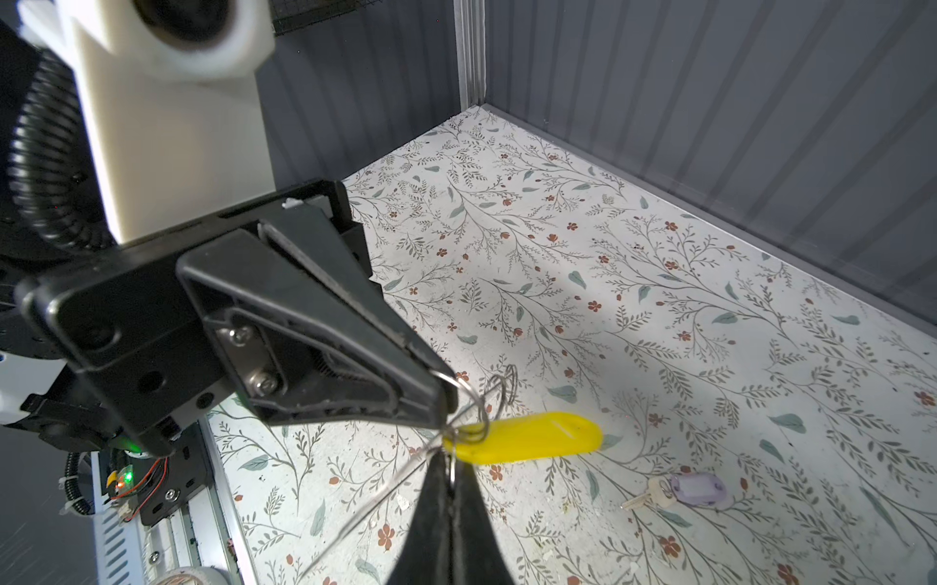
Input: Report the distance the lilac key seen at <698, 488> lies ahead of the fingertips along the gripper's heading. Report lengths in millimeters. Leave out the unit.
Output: 141
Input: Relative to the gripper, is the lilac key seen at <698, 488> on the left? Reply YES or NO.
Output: NO.
